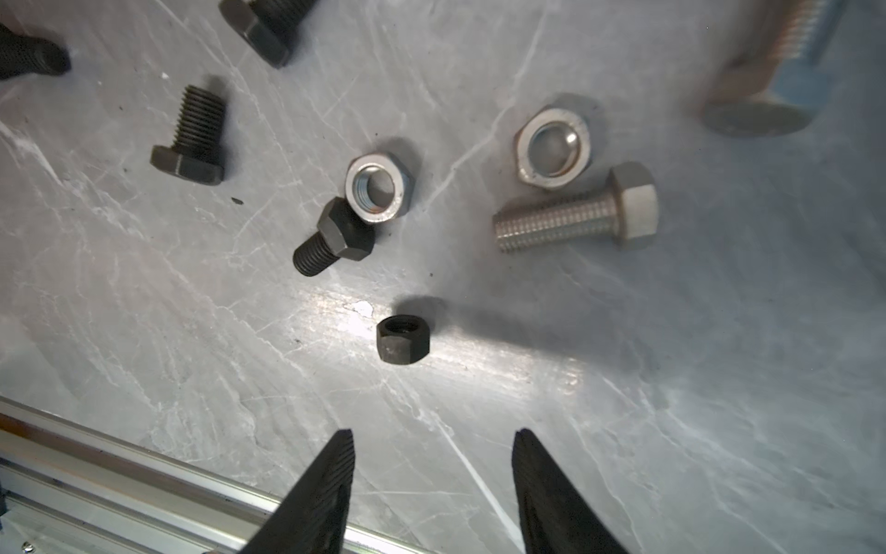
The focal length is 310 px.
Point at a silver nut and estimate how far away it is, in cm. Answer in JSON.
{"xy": [380, 183], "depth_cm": 12.8}
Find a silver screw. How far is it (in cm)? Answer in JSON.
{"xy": [616, 212], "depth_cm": 9.6}
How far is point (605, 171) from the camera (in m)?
0.11
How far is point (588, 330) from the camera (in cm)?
12.6
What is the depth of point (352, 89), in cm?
12.1
